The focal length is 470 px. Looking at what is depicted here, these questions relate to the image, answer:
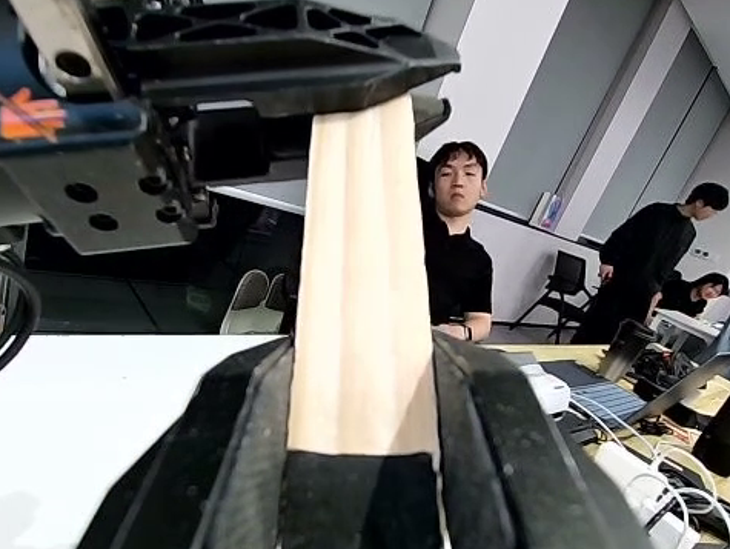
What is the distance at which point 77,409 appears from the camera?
0.441 meters

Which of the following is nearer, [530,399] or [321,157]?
[530,399]

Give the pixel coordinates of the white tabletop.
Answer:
(13, 460)

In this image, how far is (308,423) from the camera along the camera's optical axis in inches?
3.30

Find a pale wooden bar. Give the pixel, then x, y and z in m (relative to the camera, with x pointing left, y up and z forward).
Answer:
(361,260), at (0.001, 0.003, 0.106)

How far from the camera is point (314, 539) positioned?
0.238 ft

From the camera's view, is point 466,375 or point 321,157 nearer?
point 466,375

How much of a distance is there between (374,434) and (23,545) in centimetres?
36.1

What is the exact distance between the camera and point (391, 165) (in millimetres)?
116

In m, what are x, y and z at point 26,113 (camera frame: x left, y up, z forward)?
(0.081, 0.038, 0.115)

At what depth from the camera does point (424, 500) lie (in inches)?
2.98

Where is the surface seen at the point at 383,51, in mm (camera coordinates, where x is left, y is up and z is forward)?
(-5, 56, 123)

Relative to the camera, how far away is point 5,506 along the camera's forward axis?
0.325 m

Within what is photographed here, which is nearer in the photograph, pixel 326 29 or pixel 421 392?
pixel 421 392

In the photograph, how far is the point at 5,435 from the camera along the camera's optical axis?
1.256 ft

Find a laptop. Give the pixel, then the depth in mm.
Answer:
[595,386], 1076 mm

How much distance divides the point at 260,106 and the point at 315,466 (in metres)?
0.089

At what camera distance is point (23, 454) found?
1.224ft

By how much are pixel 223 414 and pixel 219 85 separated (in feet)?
0.282

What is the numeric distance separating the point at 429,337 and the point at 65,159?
9.3 centimetres
